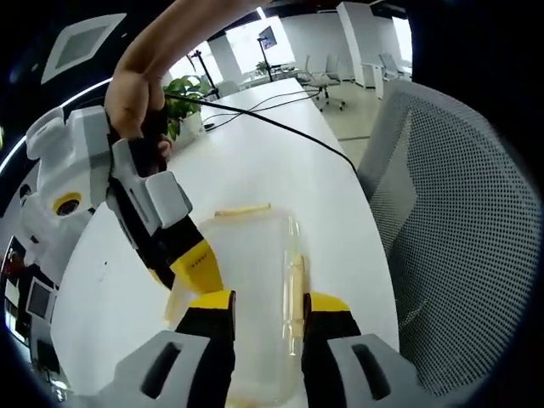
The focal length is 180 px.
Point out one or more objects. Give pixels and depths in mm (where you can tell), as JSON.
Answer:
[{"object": "potted plant", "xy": [178, 110], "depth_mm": 563}, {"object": "white table", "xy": [255, 161], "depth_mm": 385}, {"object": "black cable", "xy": [281, 126]}, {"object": "grey mesh office chair", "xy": [459, 221]}, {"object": "clear plastic food container", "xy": [255, 280]}]

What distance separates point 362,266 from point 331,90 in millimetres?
4587

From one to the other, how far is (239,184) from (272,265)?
0.186 m

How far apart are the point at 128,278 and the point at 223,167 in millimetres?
328

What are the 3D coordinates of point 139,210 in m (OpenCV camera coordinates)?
(-0.080, 0.000, 0.091)

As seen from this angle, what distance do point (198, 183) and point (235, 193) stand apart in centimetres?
13.0

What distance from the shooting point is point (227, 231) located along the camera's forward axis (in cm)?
26.7

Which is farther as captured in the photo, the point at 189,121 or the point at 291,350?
the point at 189,121

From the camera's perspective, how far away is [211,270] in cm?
11.0

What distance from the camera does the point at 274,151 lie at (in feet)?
1.293

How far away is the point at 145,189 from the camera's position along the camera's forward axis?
0.279 feet

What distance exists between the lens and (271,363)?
0.426 feet

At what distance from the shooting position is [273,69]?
2483mm

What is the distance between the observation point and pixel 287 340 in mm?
144

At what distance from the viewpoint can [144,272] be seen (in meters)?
0.255

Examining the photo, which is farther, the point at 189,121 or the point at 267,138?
the point at 189,121

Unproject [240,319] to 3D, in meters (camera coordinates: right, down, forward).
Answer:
(-0.031, 0.121, 0.172)

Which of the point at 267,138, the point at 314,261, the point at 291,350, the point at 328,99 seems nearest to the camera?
the point at 291,350
